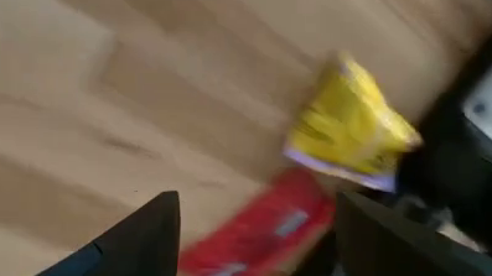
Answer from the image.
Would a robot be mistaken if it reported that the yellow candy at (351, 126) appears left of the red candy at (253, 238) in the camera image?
Yes.

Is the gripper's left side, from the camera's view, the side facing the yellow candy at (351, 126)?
No.

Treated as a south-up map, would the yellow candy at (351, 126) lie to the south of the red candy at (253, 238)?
Yes.

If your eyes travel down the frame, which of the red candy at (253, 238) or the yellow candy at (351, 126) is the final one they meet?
The red candy.

